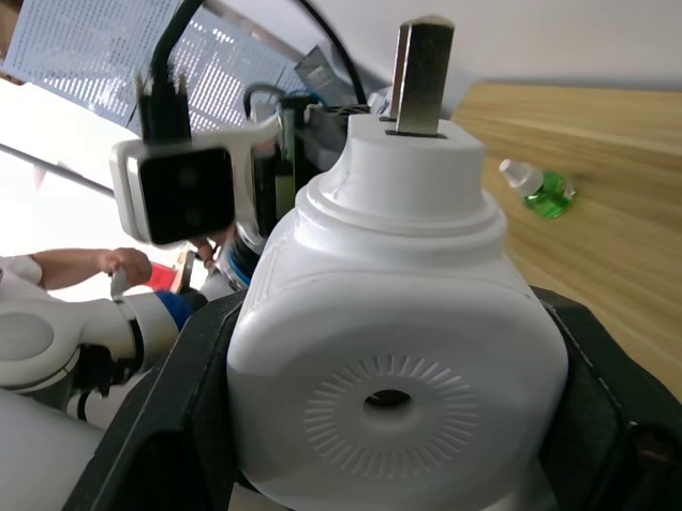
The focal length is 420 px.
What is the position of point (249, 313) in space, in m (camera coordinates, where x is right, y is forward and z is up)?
(-0.014, 0.065, -0.009)

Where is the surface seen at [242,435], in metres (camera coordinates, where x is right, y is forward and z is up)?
(-0.017, 0.071, -0.031)

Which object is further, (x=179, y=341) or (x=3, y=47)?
(x=3, y=47)

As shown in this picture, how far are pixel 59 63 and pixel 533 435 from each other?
127.6 cm

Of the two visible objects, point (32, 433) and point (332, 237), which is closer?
point (332, 237)

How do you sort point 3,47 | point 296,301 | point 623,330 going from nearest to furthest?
point 296,301, point 623,330, point 3,47

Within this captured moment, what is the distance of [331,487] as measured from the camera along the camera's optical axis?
0.078 m

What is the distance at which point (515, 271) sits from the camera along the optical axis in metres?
0.071

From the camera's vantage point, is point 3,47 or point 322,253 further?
point 3,47

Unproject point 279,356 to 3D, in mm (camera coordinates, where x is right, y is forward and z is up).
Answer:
(-9, 63, -15)

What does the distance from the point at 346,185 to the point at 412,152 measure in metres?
0.013

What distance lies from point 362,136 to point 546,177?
1.462 ft

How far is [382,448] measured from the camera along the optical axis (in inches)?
3.00

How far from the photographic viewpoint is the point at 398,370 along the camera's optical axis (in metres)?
0.067

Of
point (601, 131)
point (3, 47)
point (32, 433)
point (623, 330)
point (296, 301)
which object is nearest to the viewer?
point (296, 301)

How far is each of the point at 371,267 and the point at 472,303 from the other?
1.6 centimetres

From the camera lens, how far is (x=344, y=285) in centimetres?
6.2

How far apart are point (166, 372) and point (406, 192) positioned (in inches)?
1.83

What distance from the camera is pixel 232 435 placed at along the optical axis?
0.072 m

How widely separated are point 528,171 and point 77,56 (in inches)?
42.55

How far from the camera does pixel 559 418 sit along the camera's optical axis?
0.070m

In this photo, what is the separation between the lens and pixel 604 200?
42.0cm

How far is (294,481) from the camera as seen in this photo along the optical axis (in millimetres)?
77
